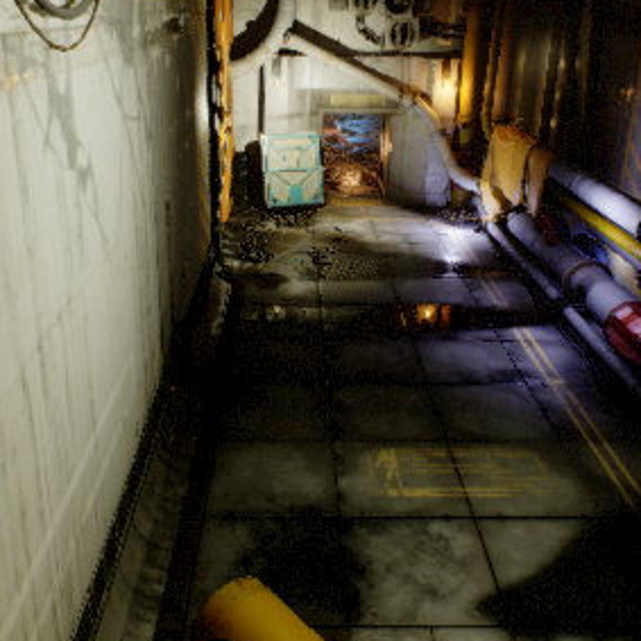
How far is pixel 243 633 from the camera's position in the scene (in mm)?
5862

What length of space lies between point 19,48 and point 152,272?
436 centimetres

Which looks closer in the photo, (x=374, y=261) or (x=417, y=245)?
(x=374, y=261)

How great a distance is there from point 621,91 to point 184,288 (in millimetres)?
9680

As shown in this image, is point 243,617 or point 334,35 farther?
point 334,35

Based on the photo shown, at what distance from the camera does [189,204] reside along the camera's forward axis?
11.0 meters

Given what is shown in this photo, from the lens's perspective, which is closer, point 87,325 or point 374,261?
point 87,325

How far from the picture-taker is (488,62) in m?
19.1

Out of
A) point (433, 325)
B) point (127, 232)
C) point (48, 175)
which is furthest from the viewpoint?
point (433, 325)

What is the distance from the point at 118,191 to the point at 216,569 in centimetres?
387

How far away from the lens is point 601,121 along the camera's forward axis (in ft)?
50.0

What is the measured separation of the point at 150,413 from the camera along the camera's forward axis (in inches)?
327

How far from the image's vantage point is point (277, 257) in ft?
52.8

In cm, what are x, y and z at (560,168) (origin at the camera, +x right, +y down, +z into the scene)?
(479, -311, 1442)

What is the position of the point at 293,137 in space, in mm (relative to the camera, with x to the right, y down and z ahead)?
(-752, -4996, 19035)

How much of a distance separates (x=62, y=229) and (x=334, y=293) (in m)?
9.52

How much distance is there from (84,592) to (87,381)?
165 centimetres

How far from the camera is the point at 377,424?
32.8 ft

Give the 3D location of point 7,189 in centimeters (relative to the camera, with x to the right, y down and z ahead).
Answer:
(-175, -75, 397)

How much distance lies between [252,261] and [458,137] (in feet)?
24.1

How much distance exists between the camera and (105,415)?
20.7 ft

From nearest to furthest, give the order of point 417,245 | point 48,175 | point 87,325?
point 48,175 < point 87,325 < point 417,245

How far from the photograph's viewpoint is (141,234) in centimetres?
759
